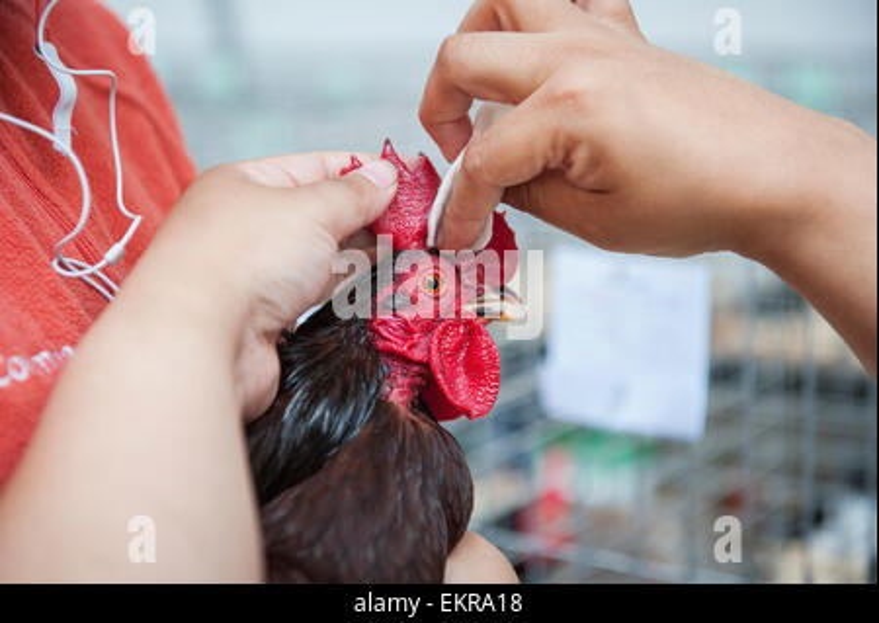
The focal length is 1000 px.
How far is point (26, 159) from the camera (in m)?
0.38
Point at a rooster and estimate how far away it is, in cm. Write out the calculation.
Pixel: (381, 409)
Opposite edges: (323, 581), (436, 174)
Size in the image = sqrt((436 - 323)^2 + (581 - 174)^2) = 422 px
True size: about 16.0 cm
Depth = focal length * true size / size in the image = 1000 * 16.0 / 422 = 37.9 cm
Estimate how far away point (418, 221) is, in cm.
39.6
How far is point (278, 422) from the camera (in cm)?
36.4
